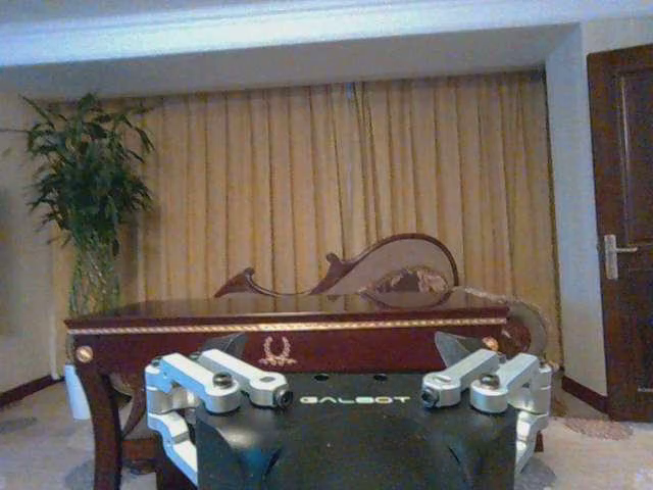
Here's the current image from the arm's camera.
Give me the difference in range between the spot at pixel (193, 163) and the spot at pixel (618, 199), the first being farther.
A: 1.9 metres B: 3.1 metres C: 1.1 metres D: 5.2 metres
C
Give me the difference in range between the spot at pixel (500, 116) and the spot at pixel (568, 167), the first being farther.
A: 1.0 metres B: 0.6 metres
B
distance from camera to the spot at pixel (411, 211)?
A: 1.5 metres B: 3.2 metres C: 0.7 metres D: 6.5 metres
B
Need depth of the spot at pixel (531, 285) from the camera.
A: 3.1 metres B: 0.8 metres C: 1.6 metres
A
